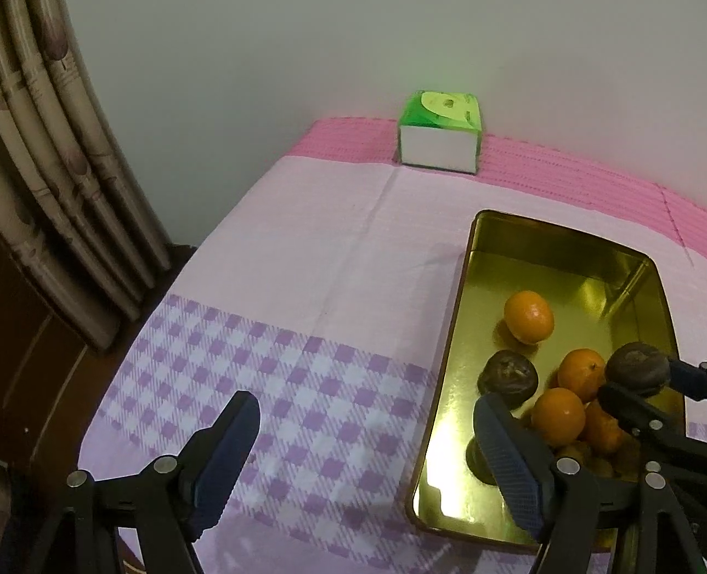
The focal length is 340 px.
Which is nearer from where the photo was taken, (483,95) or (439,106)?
(439,106)

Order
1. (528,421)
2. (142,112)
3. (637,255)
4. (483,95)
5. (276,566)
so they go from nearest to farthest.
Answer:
(276,566), (528,421), (637,255), (483,95), (142,112)

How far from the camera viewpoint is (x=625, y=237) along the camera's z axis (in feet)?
0.949

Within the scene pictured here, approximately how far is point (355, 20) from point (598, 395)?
514mm

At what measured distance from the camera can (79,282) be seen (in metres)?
0.727

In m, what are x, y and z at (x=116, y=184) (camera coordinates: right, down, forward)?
(-0.670, -0.298, 0.752)

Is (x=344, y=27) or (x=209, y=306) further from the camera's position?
(x=344, y=27)

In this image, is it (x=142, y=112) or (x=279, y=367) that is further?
(x=142, y=112)

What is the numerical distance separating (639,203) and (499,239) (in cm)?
27.9

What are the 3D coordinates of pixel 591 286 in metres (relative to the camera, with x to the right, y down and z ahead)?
(0.216, -0.003, 0.252)

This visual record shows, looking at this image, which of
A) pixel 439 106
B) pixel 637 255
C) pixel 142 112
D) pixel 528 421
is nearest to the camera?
pixel 528 421

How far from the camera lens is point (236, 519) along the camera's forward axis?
16.9cm

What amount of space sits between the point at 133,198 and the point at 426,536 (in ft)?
3.476

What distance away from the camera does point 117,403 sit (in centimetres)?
22.4

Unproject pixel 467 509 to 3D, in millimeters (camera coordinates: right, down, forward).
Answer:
(68, 132, 161)

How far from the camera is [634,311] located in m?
0.227

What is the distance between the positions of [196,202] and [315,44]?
55.9cm

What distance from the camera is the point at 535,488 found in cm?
6.1

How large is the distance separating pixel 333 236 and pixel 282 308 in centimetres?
9.1

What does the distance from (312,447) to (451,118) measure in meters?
0.359

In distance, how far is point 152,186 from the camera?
821 mm

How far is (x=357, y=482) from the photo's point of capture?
0.181 m

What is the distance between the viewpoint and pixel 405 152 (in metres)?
0.380
